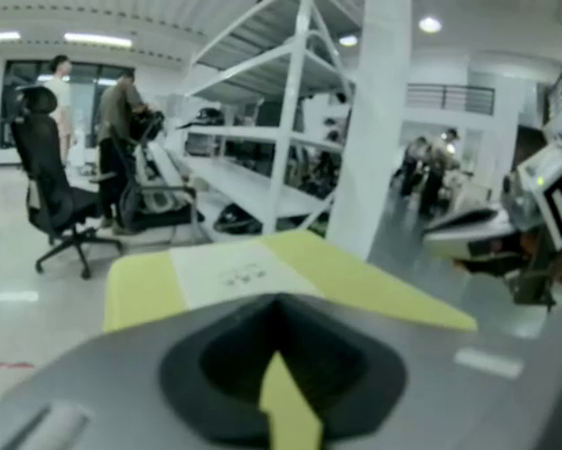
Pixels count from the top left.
* **est. distance the surface at <221, 122> to the surface at <358, 114>:** 4.9 ft
* **measured depth of the surface at <113, 33>:** 6.4 ft
* **the surface at <221, 122> z-depth:** 6.3 ft
* **the surface at <358, 114> distance from viewpoint:** 3.3 ft
* **sensor-to-surface at <297, 281> distance:** 1.5 ft
* **depth reading for the surface at <331, 278>:** 1.7 ft
* **measured distance the surface at <132, 107> to the surface at <297, 281>:** 6.2 ft
* **distance the surface at <109, 217> to the surface at <113, 33>:** 11.5 ft
